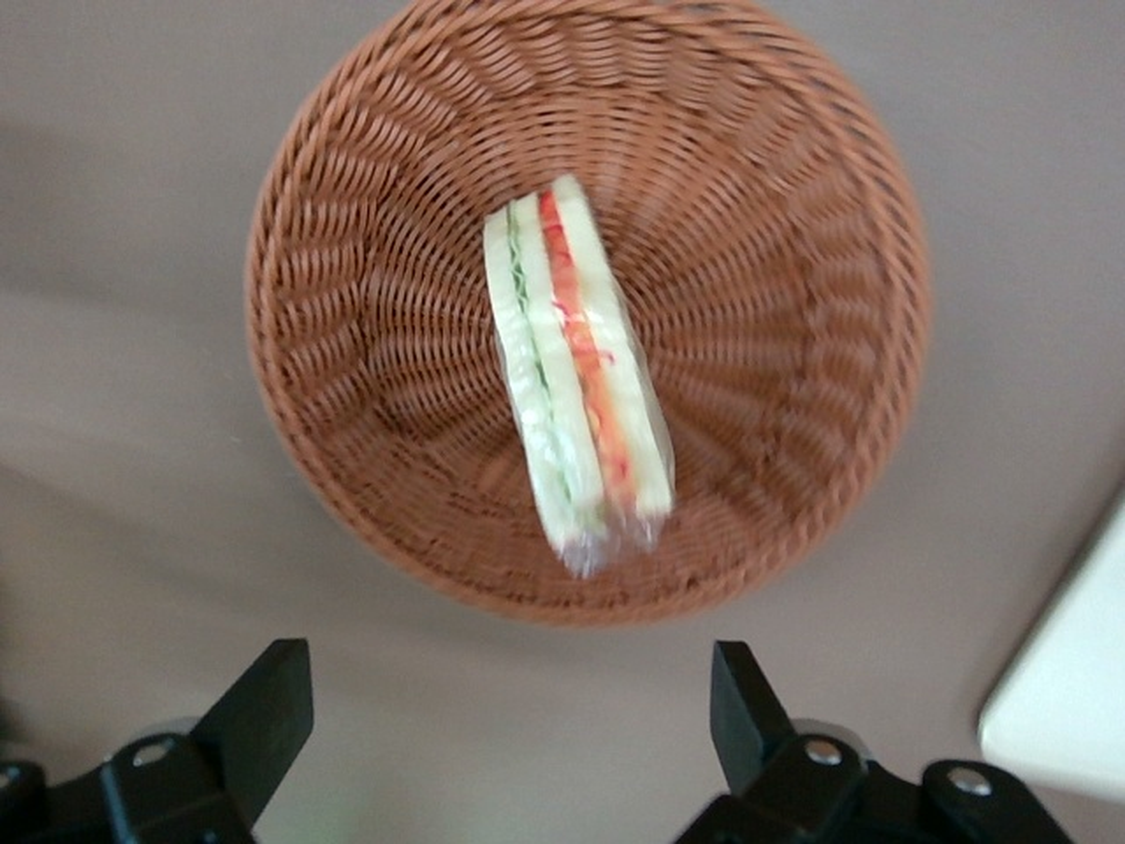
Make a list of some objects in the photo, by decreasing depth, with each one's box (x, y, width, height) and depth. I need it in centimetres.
1. white plastic object: [979, 492, 146, 310]; 42.3 cm
2. brown wicker basket: [248, 0, 680, 624]; 31.3 cm
3. wrapped sandwich: [483, 176, 190, 401]; 25.0 cm

